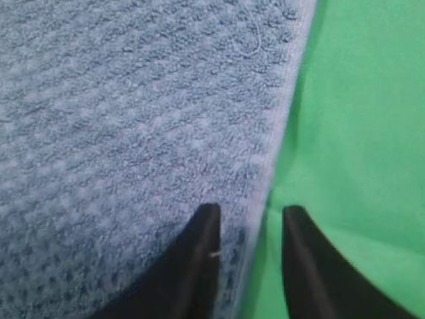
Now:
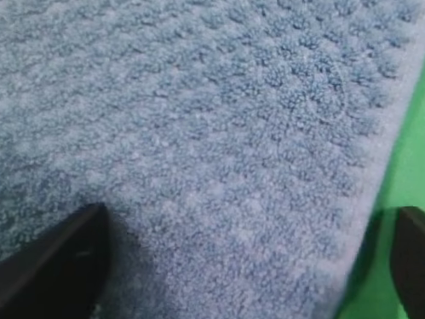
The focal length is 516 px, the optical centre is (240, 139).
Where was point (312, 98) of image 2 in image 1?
[236, 40]
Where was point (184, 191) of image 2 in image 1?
[151, 116]
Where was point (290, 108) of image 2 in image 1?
[221, 49]
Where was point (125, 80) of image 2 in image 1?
[101, 42]
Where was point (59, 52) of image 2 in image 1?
[51, 27]
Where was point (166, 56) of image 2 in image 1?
[128, 21]
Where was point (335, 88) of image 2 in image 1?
[252, 31]
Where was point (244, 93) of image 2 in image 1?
[187, 42]
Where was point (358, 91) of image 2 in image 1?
[269, 32]
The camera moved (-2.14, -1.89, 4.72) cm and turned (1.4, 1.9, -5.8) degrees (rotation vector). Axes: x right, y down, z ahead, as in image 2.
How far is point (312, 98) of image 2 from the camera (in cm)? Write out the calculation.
Same point in image 1: (236, 40)
Lens distortion: small
Without the rotation = (236, 40) rotated by (-1.4, -1.9, 5.8) degrees = (228, 52)
Parallax in x = 228 − 312 = -84 px
Pixels from centre = 228 − 240 = -12 px
Depth = (focal length × move right − pixels from centre × move ahead) / parallax = (516 × (-2.14) − (-12) × 4.72) / (-84) = (-1104.24 − (-56.64)) / (-84) = -1047.6 / (-84) = 12.5 cm
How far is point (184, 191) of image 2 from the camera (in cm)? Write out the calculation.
Same point in image 1: (151, 116)
Lens distortion: small
Without the rotation = (151, 116) rotated by (-1.4, -1.9, 5.8) degrees = (136, 119)
Parallax in y = 119 − 191 = -72 px
Pixels from centre = 119 − 139 = -20 px
Depth = (focal length × move down − pixels from centre × move ahead) / parallax = (516 × (-1.89) − (-20) × 4.72) / (-72) = (-975.24 − (-94.4)) / (-72) = -880.84 / (-72) = 12.2 cm
